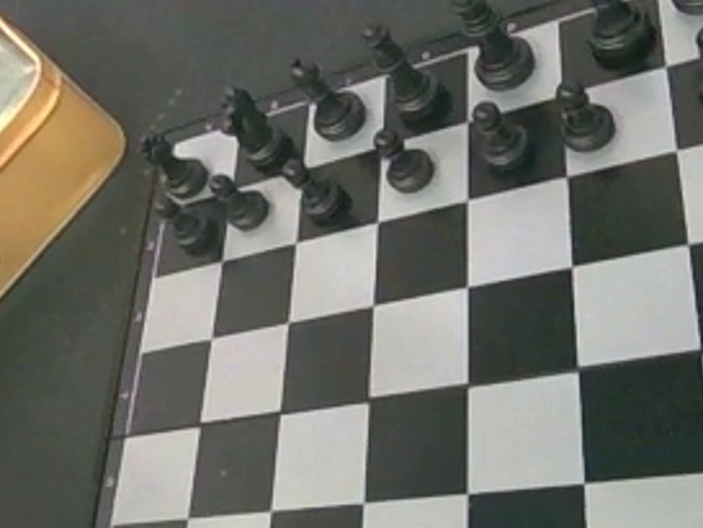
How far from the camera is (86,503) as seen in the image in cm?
35.9

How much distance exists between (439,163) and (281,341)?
0.078m

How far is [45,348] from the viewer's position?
0.414 meters

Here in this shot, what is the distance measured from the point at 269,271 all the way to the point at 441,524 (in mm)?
116

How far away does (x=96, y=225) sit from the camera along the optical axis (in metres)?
0.439

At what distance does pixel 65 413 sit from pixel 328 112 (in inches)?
6.14

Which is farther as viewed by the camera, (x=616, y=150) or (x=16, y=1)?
(x=16, y=1)

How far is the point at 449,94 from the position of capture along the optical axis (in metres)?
0.353

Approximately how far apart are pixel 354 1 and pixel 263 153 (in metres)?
0.091

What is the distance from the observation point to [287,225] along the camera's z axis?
360 mm

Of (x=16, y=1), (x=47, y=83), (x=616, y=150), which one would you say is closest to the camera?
(x=616, y=150)

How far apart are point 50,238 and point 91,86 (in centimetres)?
9.0

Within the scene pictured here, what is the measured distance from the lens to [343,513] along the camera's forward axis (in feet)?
0.954

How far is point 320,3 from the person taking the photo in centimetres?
43.6

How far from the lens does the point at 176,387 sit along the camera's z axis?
0.346 metres

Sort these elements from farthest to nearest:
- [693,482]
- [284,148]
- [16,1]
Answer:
[16,1]
[284,148]
[693,482]

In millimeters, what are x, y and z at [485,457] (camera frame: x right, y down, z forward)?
(36, 53, 280)

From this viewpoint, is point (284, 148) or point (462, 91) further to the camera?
point (284, 148)

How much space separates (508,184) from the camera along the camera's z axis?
1.054ft

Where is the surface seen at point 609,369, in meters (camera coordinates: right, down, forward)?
(0.068, 0.028, 0.276)

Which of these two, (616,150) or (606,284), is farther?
(616,150)

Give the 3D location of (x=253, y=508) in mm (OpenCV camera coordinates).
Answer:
(-30, 75, 307)

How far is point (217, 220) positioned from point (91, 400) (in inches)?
3.42
